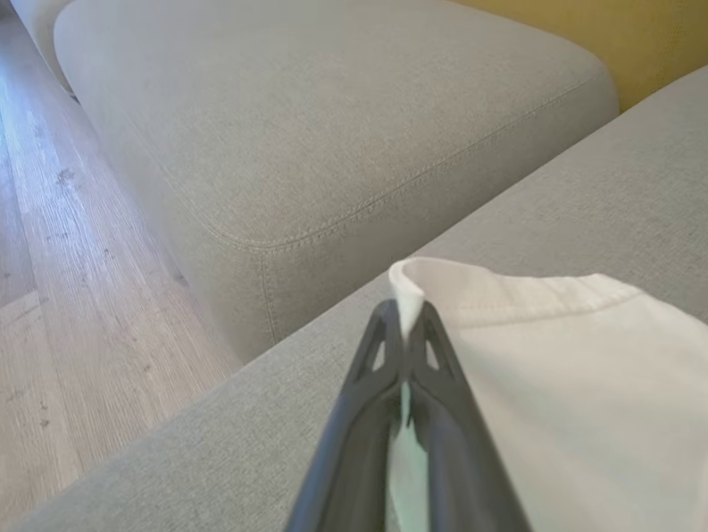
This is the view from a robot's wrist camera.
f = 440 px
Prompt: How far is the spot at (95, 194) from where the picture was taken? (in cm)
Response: ~111.9 centimeters

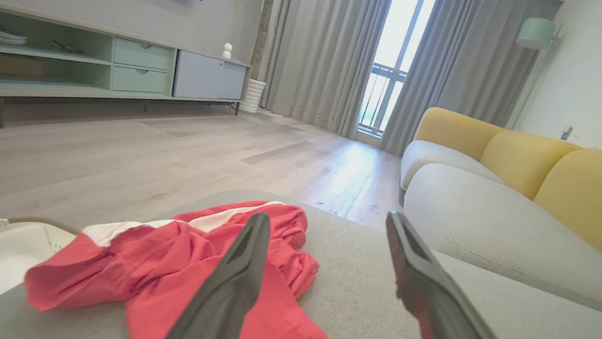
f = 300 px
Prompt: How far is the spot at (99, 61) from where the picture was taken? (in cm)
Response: ~166.9 centimeters

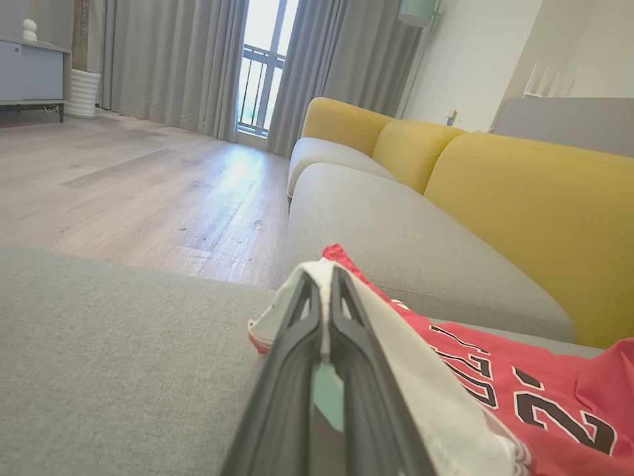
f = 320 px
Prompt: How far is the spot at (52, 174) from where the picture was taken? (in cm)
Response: ~144.5 centimeters

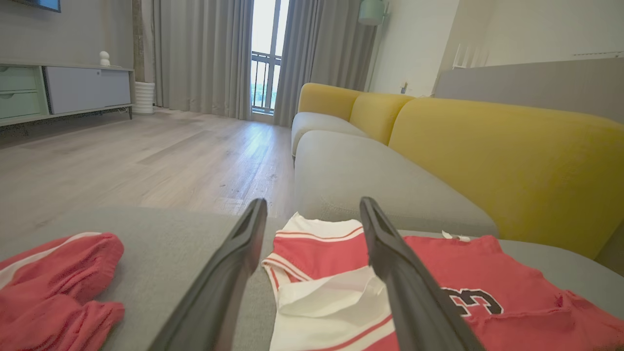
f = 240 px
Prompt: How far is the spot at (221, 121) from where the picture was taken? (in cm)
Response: ~307.2 centimeters

